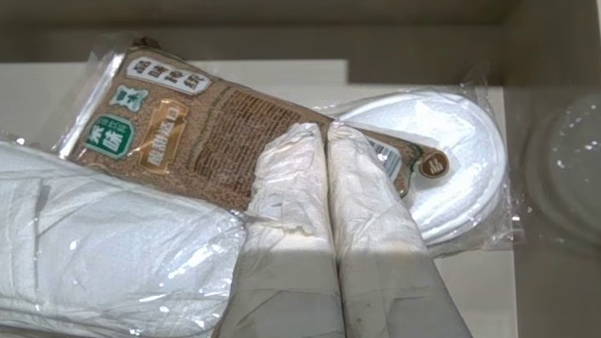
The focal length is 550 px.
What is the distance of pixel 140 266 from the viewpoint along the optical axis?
310 millimetres

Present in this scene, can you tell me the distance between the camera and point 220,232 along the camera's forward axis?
313mm

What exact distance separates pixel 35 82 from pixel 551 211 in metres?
0.415

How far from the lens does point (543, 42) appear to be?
383 millimetres

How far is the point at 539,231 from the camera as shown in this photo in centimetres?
39.2

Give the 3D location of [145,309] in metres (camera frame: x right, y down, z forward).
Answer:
(-0.087, 0.079, 0.301)

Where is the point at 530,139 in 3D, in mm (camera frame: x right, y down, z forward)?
(167, -21, 405)

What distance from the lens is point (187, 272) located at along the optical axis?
307 mm

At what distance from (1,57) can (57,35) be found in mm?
51

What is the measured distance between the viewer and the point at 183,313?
30.0 centimetres

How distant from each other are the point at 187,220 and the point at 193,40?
8.03 inches

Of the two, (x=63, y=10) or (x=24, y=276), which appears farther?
(x=63, y=10)

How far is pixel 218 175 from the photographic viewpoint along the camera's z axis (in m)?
0.365

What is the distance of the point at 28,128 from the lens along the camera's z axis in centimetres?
44.6

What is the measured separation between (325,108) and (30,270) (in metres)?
0.243

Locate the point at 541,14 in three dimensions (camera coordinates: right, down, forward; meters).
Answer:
(0.166, -0.106, 0.385)

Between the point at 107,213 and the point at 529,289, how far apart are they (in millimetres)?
304

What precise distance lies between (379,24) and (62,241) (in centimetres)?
30.1

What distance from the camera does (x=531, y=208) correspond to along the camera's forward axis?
407mm

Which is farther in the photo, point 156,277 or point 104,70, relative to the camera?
point 104,70
